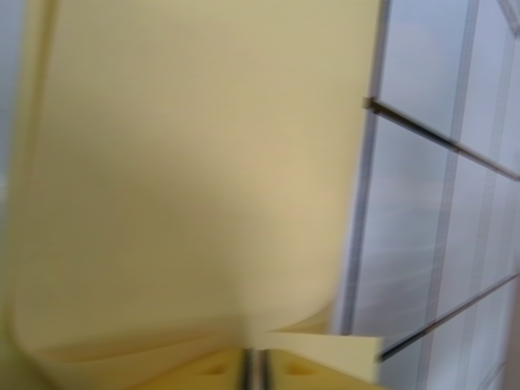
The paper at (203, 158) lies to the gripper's left.
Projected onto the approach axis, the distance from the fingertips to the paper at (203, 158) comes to 1.2 cm.
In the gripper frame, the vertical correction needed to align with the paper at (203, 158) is 4.7 cm up.
